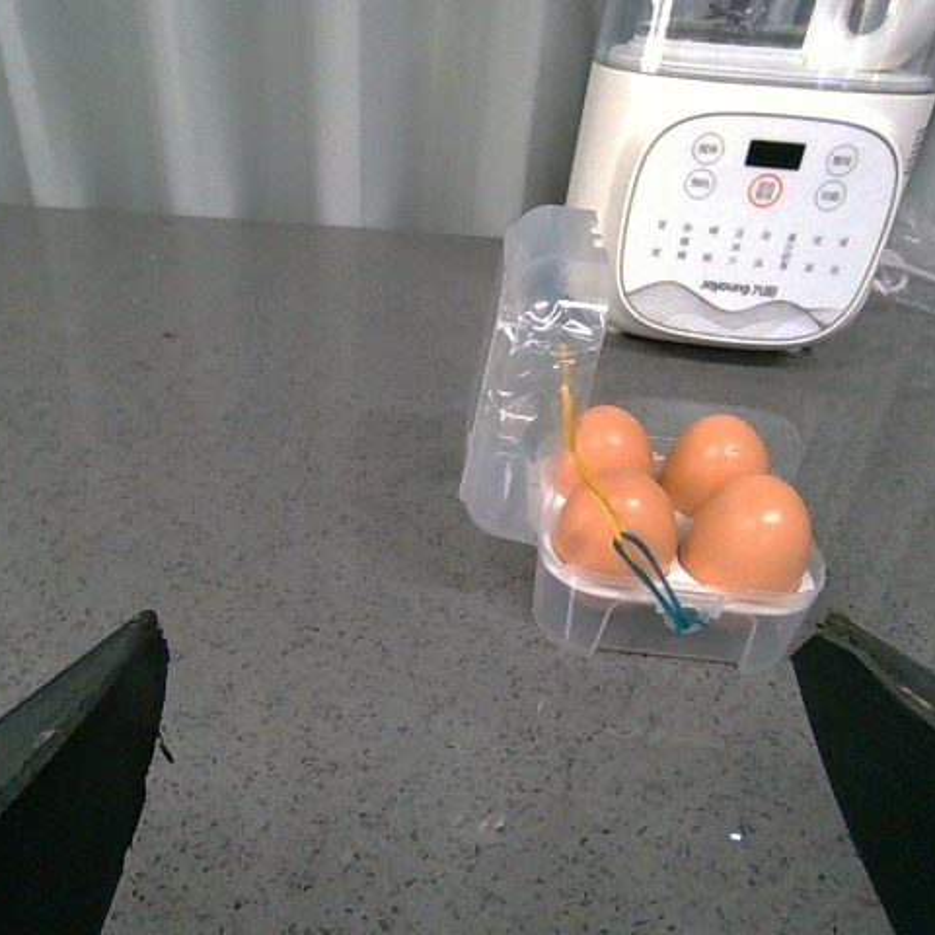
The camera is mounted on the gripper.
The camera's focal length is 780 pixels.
Operator: Suppose two grippers wait at opposite side edges of the image. Which one, left or right, has the shorter reach to the white kitchen machine at (x=752, y=127)?
[A] right
[B] left
Robot: A
Operator: To push the egg at (x=748, y=540) off the farther of the photo's left and right edges, which side of it do I poke, right or left?
[A] left
[B] right
Robot: B
